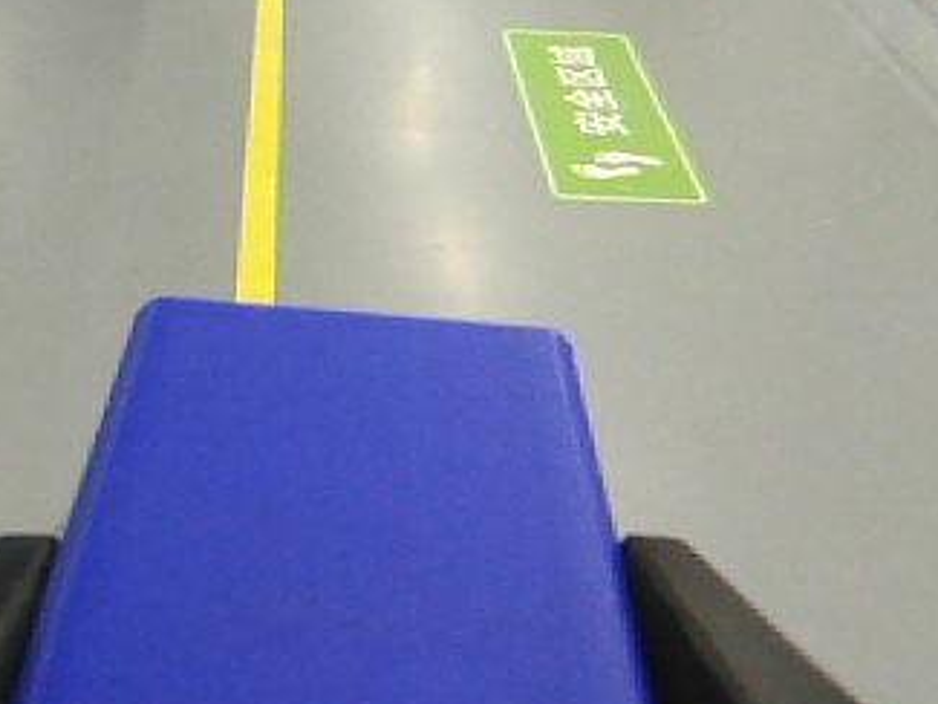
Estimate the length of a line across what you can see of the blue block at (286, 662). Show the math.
Actual span ≈ 4.5 cm
Opposite edges: (30, 662), (639, 662)
Apparent span = 639 − 30 = 609 px
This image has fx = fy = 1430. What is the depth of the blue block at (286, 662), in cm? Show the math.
Distance = focal length × actual span / apparent span = 1430 × 4.5 / 609 = 10.6 cm
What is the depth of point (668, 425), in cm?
181.5
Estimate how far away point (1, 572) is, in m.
0.113
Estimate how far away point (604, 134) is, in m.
2.560
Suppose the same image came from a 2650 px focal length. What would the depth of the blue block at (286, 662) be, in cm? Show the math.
Distance = focal length × actual span / apparent span = 2650 × 4.5 / 609 = 19.6 cm
